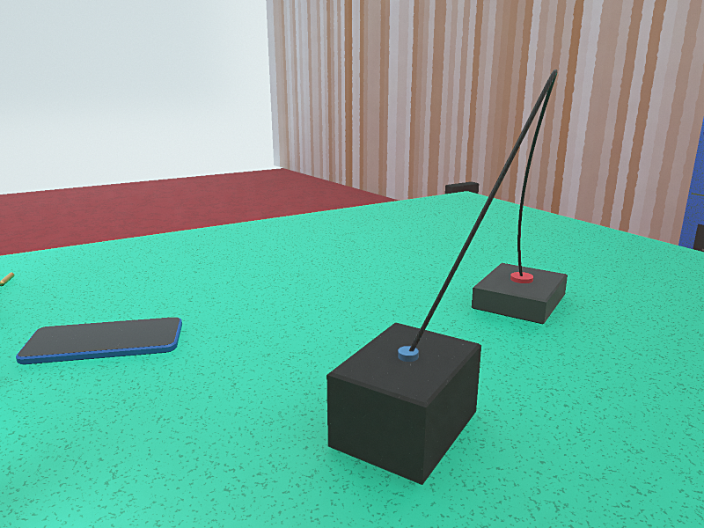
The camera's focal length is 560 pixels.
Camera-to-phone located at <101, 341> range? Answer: 0.561m
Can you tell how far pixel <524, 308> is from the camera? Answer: 0.619m
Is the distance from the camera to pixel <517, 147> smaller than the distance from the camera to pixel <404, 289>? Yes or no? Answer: yes
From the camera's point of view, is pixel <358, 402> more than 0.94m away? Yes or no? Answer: no
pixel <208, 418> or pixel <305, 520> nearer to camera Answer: pixel <305, 520>
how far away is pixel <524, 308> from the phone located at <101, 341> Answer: 0.445m
